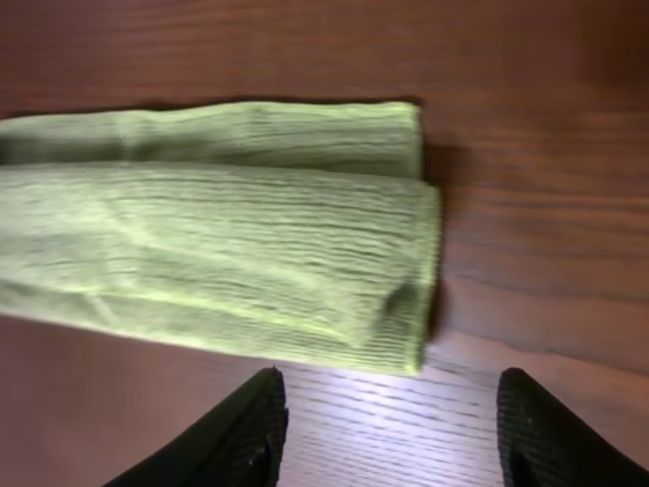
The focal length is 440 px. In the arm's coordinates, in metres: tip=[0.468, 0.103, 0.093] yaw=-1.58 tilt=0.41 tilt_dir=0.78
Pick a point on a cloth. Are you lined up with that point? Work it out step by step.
Cloth: pixel (221, 229)
Where the gripper would land: (457, 289)
Gap right in the image ≈ -0.099 m
Gap up in the image ≈ 0.026 m
Image right, in the arm's axes = (cos(yaw), sin(yaw)) = (cos(-1.58), sin(-1.58)) = (-0.009, -1.000)
Image up, in the arm's axes = (-sin(yaw), cos(yaw)) = (1.000, -0.009)
Move = gap right · image right + gap up · image up = -0.099 · (-0.009, -1.000) + 0.026 · (1.000, -0.009) = (0.027, 0.099) m
Goal = tip + move = (0.468, 0.103) + (0.027, 0.099) = (0.495, 0.202) m
Distance to move = √(0.027² + 0.099²) = 0.103 m
Lined up (within 0.02 m)? 0.103 ≥ 0.02, so no
